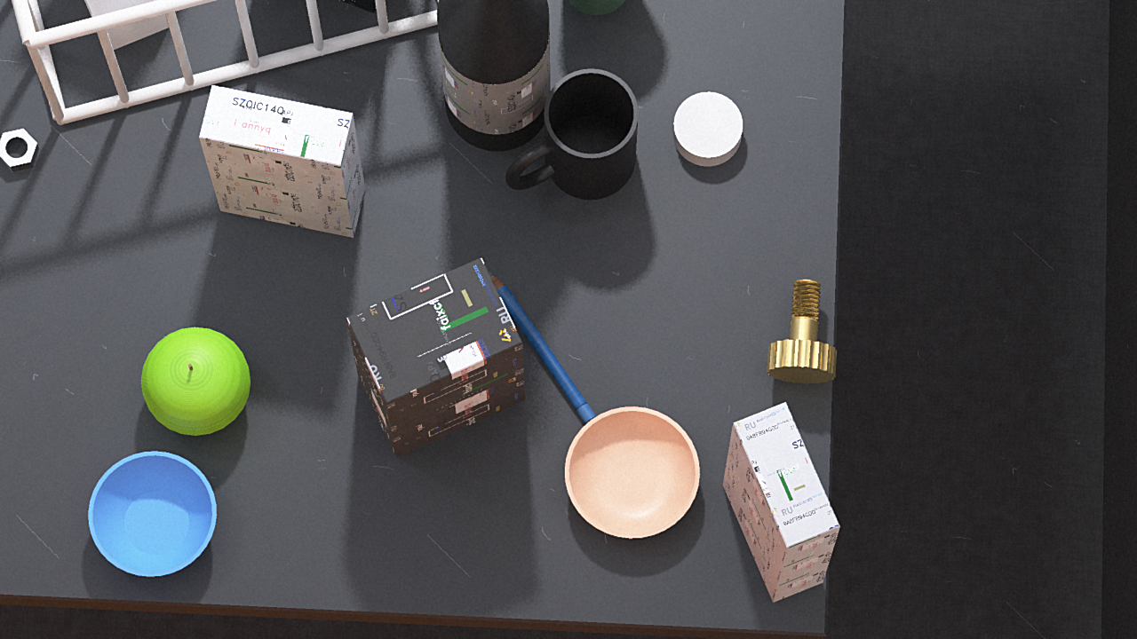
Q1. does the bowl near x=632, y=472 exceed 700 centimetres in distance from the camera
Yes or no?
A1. no

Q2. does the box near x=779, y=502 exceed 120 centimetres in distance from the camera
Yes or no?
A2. yes

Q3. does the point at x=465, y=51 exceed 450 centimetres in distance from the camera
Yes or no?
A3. no

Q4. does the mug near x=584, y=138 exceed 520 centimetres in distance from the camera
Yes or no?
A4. no

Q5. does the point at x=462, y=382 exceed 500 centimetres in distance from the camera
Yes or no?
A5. no

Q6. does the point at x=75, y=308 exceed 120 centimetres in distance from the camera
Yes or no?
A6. yes

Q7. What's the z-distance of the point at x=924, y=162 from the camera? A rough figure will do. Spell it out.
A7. three hundred eighty-two centimetres

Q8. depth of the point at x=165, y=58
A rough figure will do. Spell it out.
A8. two hundred eighty-seven centimetres

